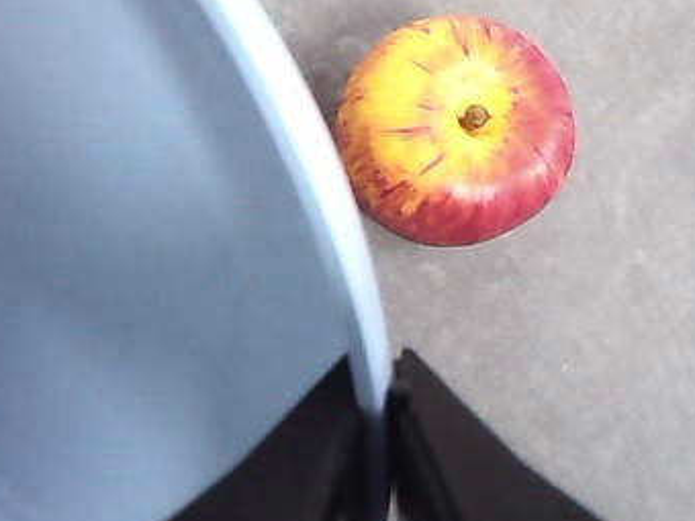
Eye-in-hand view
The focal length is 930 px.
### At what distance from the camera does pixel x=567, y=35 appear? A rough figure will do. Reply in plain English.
Relative to the camera, pixel x=567, y=35 sits at a depth of 37 cm.

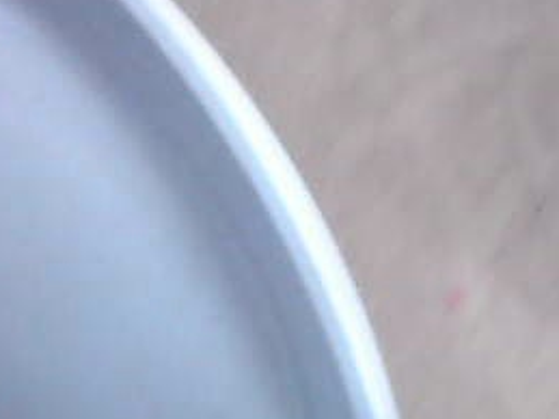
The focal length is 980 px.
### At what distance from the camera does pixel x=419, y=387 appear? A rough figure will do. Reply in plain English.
Relative to the camera, pixel x=419, y=387 sits at a depth of 51 cm.

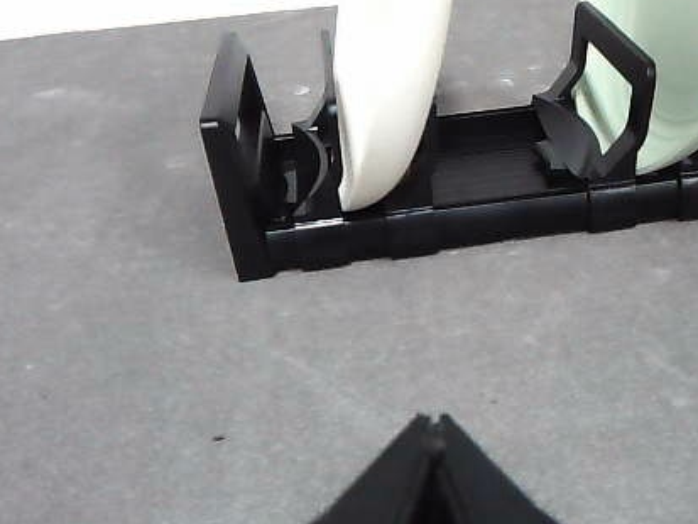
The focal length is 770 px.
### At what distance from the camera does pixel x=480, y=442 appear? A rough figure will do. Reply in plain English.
Relative to the camera, pixel x=480, y=442 sits at a depth of 26 cm.

